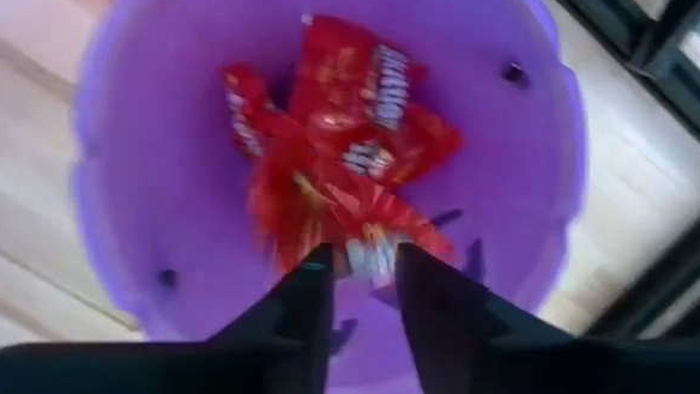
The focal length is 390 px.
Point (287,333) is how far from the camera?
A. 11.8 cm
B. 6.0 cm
B.
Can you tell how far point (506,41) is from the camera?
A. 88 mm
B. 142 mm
B.
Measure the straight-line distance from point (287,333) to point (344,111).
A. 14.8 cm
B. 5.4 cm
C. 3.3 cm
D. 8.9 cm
A.
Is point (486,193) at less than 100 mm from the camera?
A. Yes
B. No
B.
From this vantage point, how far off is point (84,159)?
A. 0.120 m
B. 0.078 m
A.
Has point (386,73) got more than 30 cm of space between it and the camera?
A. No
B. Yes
A.
